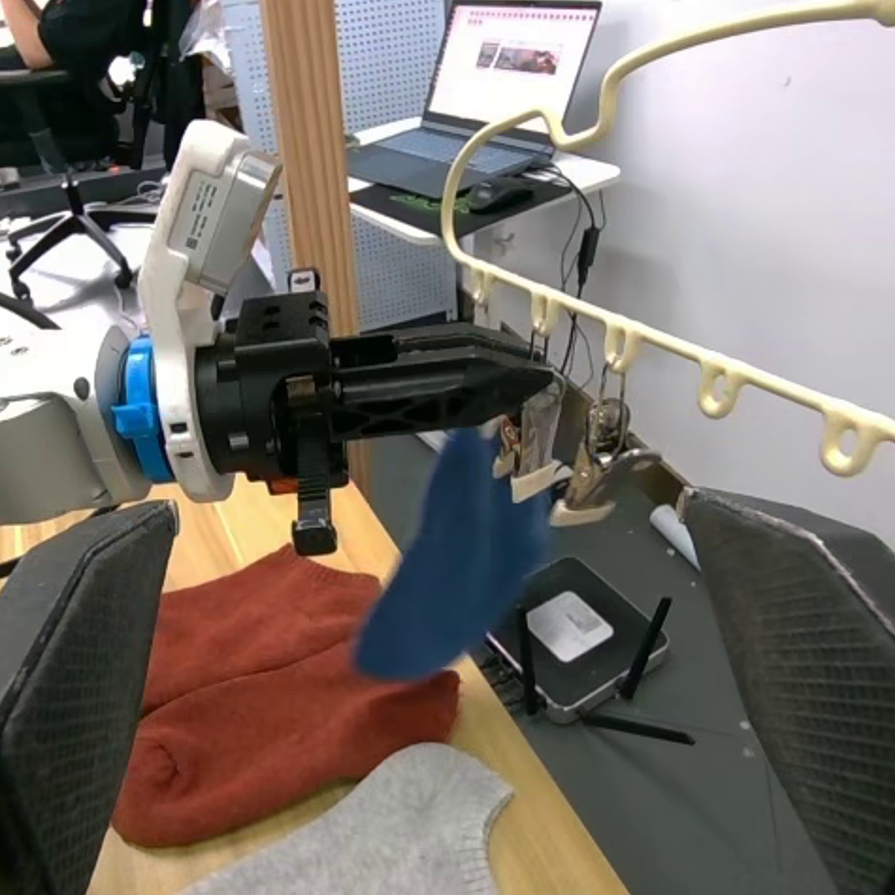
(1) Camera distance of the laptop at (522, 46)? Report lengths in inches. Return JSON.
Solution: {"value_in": 47.0}
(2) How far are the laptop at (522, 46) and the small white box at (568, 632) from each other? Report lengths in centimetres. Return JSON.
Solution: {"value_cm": 93.9}
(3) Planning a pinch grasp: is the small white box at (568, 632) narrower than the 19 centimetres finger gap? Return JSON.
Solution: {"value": true}
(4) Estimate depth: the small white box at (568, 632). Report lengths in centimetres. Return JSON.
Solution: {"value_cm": 112.3}
